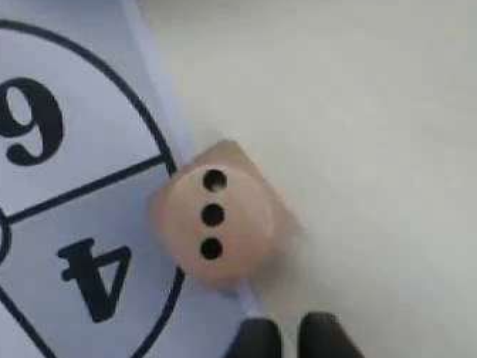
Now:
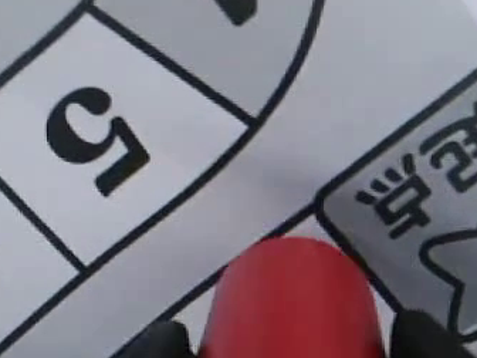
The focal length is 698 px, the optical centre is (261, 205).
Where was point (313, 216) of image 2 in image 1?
out of view
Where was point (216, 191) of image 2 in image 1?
out of view
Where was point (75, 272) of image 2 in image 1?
out of view
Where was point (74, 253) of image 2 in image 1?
out of view
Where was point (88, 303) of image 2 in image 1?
out of view
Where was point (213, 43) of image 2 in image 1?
[73, 329]
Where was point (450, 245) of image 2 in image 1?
out of view
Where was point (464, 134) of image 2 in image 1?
out of view
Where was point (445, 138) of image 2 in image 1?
out of view
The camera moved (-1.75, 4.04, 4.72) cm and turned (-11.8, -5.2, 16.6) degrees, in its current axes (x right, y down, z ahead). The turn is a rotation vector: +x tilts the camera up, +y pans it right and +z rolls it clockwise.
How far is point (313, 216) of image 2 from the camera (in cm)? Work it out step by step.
Same point in image 1: out of view, so can't triangulate
Depth ≈ 16.2 cm
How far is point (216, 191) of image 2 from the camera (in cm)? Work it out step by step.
Same point in image 1: out of view, so can't triangulate
Depth ≈ 16.1 cm
